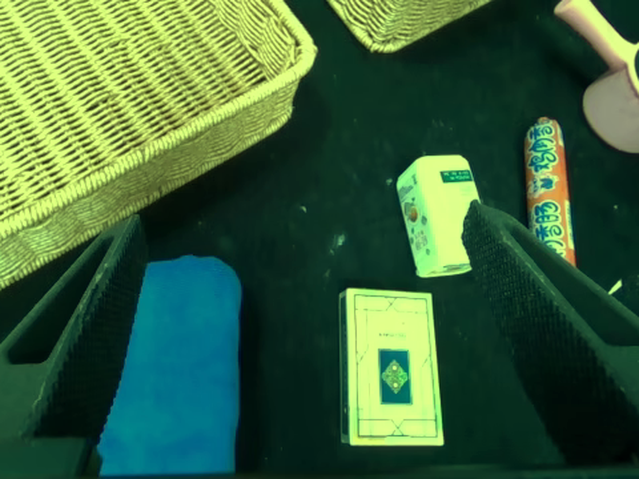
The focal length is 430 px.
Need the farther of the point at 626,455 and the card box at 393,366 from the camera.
the card box at 393,366
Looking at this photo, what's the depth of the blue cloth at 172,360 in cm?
21.2 centimeters
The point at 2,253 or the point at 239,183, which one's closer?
the point at 2,253
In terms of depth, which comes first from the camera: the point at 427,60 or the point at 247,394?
the point at 247,394
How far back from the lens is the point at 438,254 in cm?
29.0 centimeters
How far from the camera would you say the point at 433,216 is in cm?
29.6 centimeters
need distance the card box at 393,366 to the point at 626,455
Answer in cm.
20.9 centimeters
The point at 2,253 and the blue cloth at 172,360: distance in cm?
10.9 centimeters
